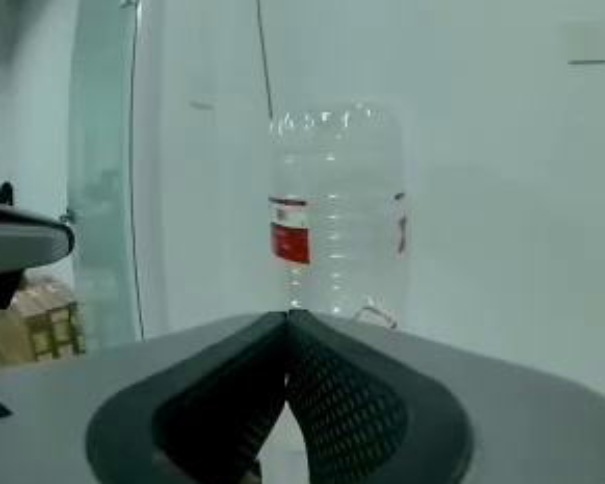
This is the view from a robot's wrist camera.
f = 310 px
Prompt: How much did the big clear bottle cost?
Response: I can't tell what the bottle cost from this photo.

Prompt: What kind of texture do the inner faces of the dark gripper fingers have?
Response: They are covered in a grid-like pattern of small raised or recessed shapes.

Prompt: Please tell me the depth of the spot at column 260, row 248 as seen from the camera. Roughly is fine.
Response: It's roughly 93cm from the lens.

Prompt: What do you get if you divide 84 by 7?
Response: 12

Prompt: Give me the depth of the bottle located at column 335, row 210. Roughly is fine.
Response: About 47cm from the camera.

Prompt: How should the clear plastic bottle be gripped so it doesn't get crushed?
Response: Gently, with light, even pressure

